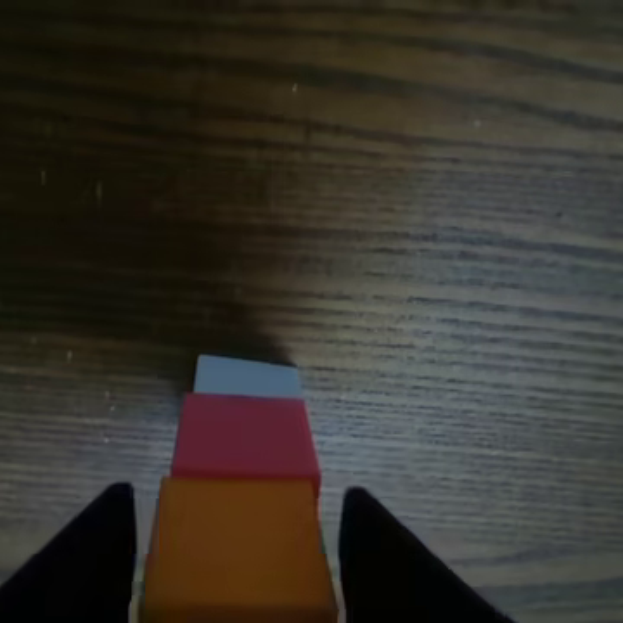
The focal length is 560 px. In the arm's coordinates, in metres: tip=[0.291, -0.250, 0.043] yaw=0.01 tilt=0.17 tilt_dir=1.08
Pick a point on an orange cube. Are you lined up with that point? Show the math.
Orange cube: at (236, 561)
Where the gripper would land: (228, 408)
Offset right in the image ≈ 0.000 m
Offset up in the image ≈ 0.008 m (as if seen from straight overhead; perspective puts the point's pixel below the landing spot)
Image right, in the arm's axes = (cos(yaw), sin(yaw)) = (cos(0.01), sin(0.01)) = (1.000, 0.010)
Image up, in the arm's axes = (-sin(yaw), cos(yaw)) = (-0.010, 1.000)
Move = offset right × image right + offset up × image up = 0.000 × (1.000, 0.010) + 0.008 × (-0.010, 1.000) = (0.000, 0.008) m
Goal = tip + move = (0.291, -0.250) + (0.000, 0.008) = (0.291, -0.242) m
Length of the move = √(0.000² + 0.008²) = 0.008 m
Lined up (within 0.02 m)? 0.008 < 0.02, so yes
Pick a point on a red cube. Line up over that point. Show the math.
Red cube: at (244, 435)
Where the gripper would land: (228, 408)
Offset right in the image ≈ 0.002 m
Offset up in the image ≈ 0.010 m (as if seen from straight overhead; perspective puts the point's pixel below the landing spot)
Image right, in the arm's axes = (cos(yaw), sin(yaw)) = (cos(0.01), sin(0.01)) = (1.000, 0.010)
Image up, in the arm's axes = (-sin(yaw), cos(yaw)) = (-0.010, 1.000)
Move = offset right × image right + offset up × image up = 0.002 × (1.000, 0.010) + 0.010 × (-0.010, 1.000) = (0.002, 0.010) m
Goal = tip + move = (0.291, -0.250) + (0.002, 0.010) = (0.293, -0.240) m
Length of the move = √(0.002² + 0.010²) = 0.010 m
Lined up before moving (within 0.02 m)? 0.010 < 0.02, so yes
